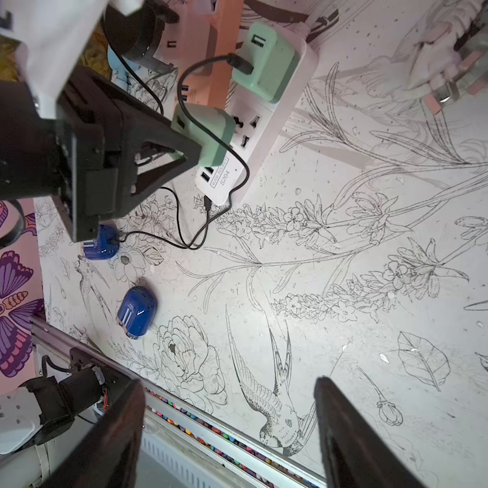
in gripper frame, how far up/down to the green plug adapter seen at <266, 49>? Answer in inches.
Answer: Move 4.5 in up.
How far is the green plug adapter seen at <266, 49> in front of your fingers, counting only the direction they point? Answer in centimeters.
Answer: 17.0 cm from the fingertips.
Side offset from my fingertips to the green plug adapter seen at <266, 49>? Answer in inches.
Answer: Approximately 1.0 in to the right.
